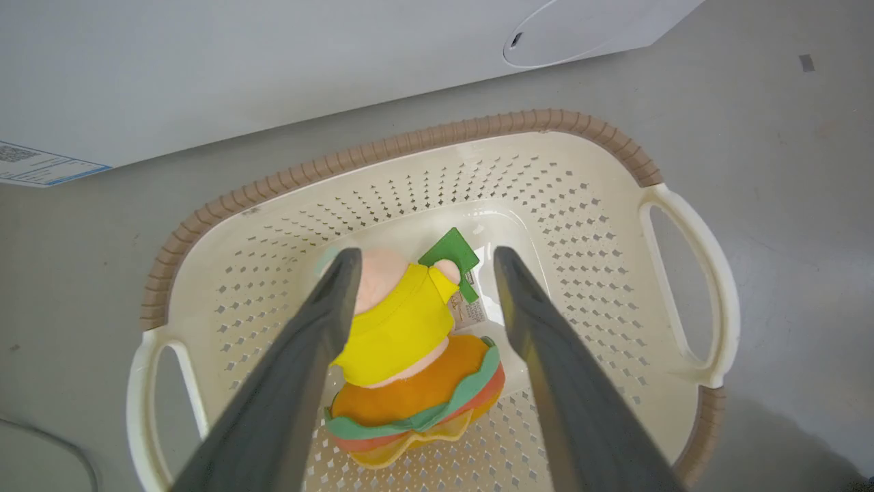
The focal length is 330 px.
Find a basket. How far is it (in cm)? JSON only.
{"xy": [535, 178], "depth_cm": 26.5}
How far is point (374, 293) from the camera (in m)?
0.247
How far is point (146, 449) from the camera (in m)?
0.148
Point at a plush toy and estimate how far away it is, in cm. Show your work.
Position in the image: (423, 373)
Endpoints: (403, 451), (441, 260)
Span in the image = sqrt((441 - 403)**2 + (451 - 260)**2) = 195 px
True span ~ 13.7 cm
Distance = focal length * true span / span in the image = 330 * 13.7 / 195 = 23.2 cm
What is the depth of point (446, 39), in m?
0.234
